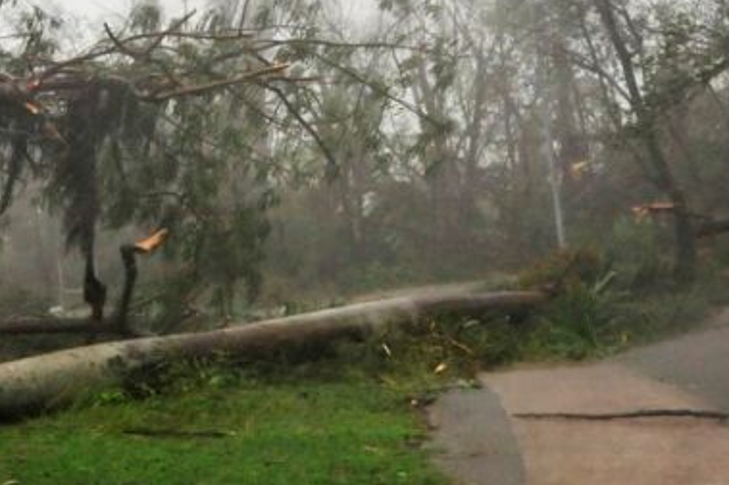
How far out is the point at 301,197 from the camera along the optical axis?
73.1 feet

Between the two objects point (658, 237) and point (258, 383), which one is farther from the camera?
point (658, 237)

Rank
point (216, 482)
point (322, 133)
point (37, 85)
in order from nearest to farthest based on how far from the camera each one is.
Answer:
point (216, 482)
point (37, 85)
point (322, 133)

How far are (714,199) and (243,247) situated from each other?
10.1 m

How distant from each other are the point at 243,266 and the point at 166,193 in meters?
0.97

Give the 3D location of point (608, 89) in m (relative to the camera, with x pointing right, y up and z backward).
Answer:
(3.61, 2.29, -18.15)

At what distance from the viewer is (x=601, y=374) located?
943cm

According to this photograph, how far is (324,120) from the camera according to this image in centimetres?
1128

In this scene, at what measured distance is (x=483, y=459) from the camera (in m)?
6.26

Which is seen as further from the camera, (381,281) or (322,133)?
(381,281)

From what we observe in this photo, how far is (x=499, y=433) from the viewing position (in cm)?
692

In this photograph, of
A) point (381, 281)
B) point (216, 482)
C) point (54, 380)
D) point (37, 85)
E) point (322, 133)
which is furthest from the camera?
point (381, 281)

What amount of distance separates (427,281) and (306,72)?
10144 millimetres

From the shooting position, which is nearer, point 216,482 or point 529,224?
point 216,482

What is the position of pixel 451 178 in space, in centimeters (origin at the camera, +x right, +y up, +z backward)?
(165, 126, -2347)

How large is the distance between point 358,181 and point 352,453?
16291 millimetres

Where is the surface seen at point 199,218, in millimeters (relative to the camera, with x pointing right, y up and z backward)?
(-1469, 215, -10663)

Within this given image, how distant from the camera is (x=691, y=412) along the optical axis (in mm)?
7212

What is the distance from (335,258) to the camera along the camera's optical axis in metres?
22.6

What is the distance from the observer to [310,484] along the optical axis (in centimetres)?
543

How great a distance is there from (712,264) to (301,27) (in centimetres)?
739

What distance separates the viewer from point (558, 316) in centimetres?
1177

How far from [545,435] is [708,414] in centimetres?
101
